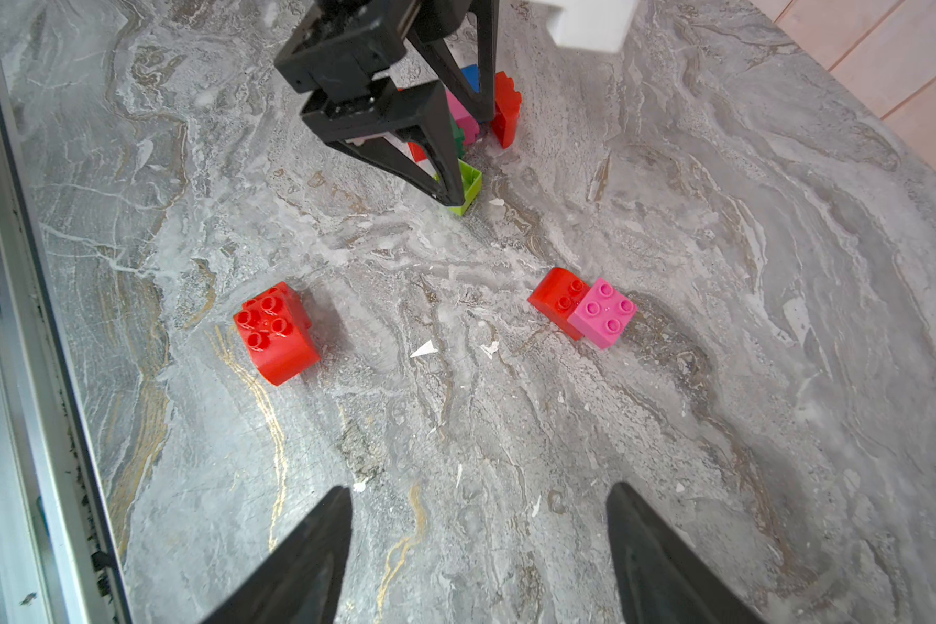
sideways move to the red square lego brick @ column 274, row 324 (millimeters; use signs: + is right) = -135
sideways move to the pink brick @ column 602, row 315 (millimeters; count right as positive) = 79
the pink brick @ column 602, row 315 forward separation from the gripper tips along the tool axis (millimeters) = 148
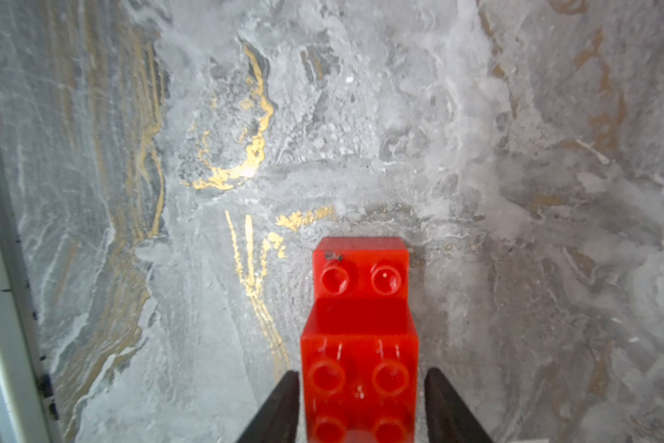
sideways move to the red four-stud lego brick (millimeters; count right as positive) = -2
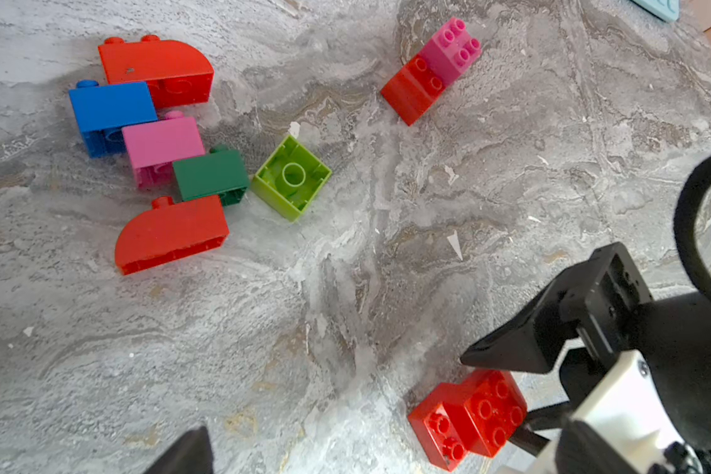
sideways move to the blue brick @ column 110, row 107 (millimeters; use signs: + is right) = -124
